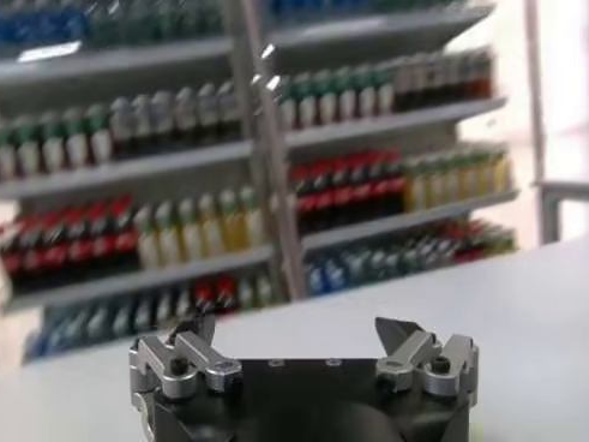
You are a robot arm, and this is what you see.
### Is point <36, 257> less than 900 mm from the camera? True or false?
false

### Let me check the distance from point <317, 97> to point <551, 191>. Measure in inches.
~33.2 in

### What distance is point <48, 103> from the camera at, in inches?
~56.3 in

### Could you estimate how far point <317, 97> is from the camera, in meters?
~1.382 m

